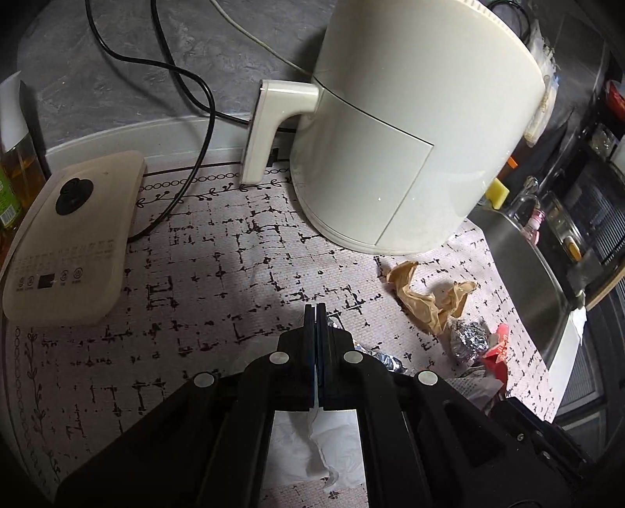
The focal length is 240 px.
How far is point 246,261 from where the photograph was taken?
21.1 centimetres

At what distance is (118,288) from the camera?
14.1 centimetres

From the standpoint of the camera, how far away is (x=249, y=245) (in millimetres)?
221

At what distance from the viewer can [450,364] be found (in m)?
0.190

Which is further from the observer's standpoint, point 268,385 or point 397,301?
point 397,301

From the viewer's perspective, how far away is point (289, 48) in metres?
0.234

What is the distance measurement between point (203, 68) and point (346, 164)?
0.778ft

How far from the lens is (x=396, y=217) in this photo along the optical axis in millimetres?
197

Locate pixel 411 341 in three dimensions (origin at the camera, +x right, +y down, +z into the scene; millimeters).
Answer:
(93, 85, 199)

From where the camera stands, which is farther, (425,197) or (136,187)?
(136,187)

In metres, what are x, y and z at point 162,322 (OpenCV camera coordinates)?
(-0.117, 0.057, 0.156)

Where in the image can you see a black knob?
(74, 197)

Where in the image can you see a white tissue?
(313, 449)

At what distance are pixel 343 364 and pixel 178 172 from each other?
0.985 feet

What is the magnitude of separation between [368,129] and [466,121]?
0.242ft

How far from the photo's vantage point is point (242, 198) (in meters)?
0.259

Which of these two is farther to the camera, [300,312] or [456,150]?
[300,312]

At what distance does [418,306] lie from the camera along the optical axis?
199mm

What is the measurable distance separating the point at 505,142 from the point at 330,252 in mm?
204
